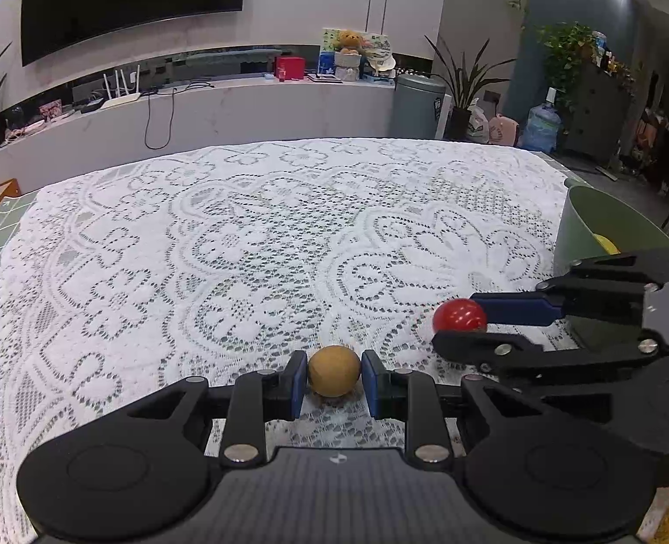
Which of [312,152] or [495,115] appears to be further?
[495,115]

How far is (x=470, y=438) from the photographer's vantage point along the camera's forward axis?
0.077 meters

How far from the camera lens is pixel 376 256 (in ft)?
0.833

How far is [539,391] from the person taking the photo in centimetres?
9.0

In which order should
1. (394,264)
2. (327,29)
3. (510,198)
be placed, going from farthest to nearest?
(327,29)
(510,198)
(394,264)

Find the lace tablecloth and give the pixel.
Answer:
[249,251]

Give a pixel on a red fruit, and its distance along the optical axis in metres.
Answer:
[458,314], 0.162 metres

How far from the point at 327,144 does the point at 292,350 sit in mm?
335

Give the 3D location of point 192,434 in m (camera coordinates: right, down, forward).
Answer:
(-0.036, 0.041, 0.069)

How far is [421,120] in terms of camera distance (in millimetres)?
1460

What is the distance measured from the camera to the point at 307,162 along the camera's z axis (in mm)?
379

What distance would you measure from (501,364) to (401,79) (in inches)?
64.53

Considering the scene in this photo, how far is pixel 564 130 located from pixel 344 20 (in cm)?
198.0

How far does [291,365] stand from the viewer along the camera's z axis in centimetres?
12.9

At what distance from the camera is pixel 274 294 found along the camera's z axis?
215 millimetres

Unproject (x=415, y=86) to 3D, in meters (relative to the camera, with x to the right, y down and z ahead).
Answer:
(0.385, -0.899, 1.353)

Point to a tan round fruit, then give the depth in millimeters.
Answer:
[334,370], 143 millimeters

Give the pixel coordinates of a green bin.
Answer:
(597, 234)

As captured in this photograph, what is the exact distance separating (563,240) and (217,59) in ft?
5.924

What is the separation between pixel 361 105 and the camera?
5.100 ft

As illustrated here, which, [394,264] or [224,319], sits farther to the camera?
[394,264]
